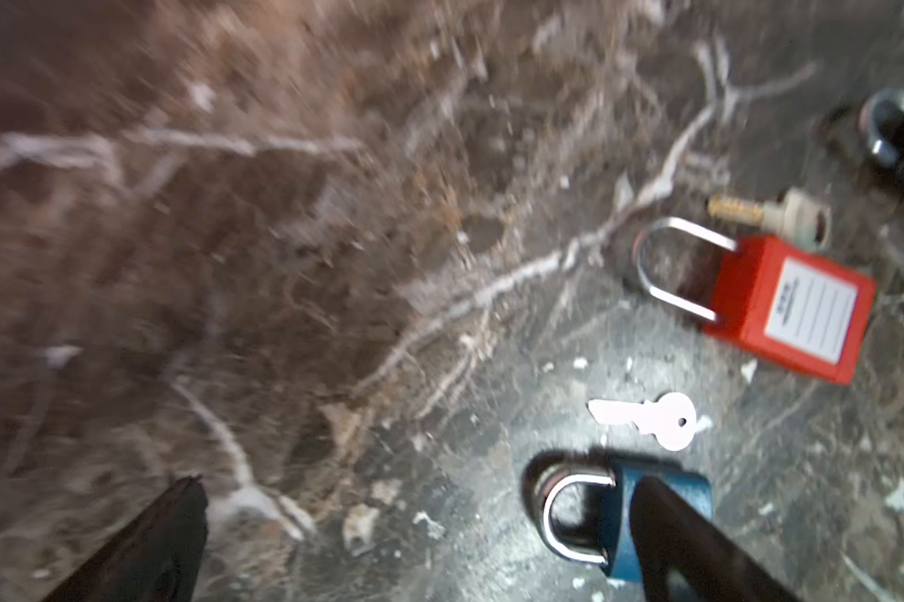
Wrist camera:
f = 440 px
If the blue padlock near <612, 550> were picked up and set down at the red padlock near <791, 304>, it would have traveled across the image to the right.
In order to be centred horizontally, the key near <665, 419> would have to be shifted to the left.
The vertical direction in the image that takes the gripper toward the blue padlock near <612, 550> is down.
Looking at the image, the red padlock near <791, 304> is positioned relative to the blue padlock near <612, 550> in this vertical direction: up.
